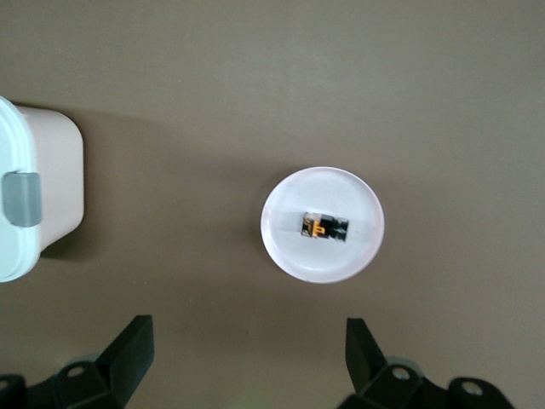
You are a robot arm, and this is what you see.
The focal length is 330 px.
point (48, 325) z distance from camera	615 millimeters
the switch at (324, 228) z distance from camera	481 millimeters
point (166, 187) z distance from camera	528 millimeters
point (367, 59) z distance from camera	457 millimeters
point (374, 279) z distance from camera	535 millimeters
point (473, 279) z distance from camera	520 millimeters
